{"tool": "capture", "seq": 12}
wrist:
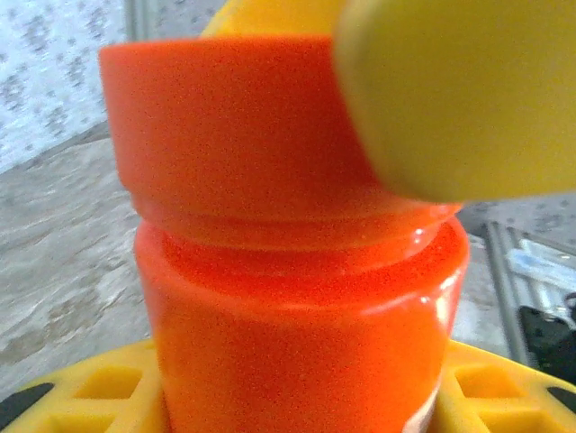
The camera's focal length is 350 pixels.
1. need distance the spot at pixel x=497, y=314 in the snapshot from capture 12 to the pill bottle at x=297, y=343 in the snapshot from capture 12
0.542 m.
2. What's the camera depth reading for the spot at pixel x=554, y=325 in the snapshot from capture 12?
0.479 m.
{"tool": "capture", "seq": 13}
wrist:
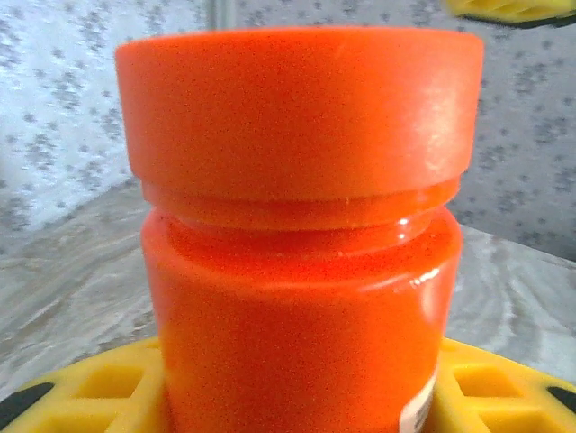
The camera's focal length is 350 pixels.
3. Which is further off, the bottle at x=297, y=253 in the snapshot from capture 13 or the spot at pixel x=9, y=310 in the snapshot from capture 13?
The spot at pixel x=9, y=310 in the snapshot from capture 13.
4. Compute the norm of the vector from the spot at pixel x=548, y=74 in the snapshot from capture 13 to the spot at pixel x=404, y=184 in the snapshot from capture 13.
0.608 m.
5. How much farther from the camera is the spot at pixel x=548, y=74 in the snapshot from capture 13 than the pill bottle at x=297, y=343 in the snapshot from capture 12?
0.454 m.
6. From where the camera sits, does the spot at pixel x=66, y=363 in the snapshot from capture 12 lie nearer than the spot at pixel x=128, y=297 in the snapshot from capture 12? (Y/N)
Y.
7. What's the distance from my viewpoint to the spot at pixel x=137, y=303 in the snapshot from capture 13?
0.403 m.
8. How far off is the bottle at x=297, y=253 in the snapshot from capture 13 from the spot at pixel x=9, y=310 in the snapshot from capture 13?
0.464 m.
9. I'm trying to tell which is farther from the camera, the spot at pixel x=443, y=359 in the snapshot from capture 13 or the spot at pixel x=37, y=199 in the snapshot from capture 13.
The spot at pixel x=37, y=199 in the snapshot from capture 13.
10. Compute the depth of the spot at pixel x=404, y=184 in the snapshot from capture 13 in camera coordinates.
0.044 m.
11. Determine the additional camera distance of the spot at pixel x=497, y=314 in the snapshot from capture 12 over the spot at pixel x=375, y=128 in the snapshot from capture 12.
0.451 m.
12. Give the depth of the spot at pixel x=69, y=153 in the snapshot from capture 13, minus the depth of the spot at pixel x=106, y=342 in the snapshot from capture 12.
0.150 m.
